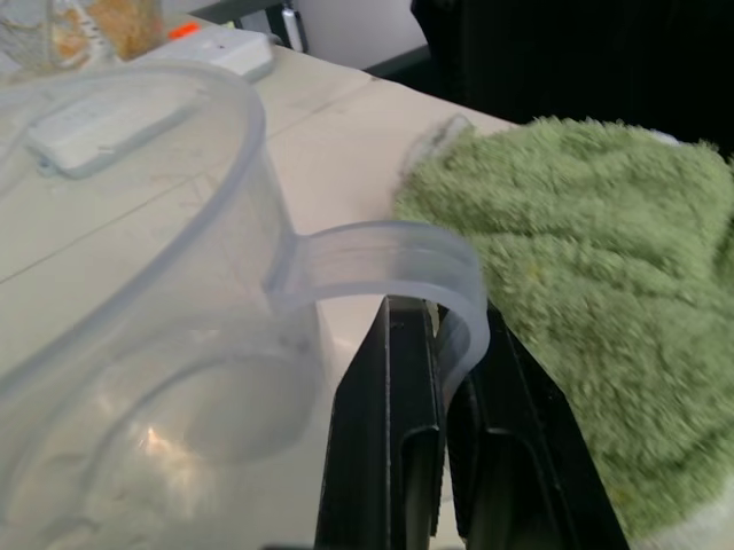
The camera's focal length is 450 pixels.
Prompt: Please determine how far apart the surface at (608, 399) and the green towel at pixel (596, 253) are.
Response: about 4.3 cm

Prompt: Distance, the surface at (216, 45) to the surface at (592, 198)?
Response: about 34.2 cm

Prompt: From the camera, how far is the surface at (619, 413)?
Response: about 10.5 cm

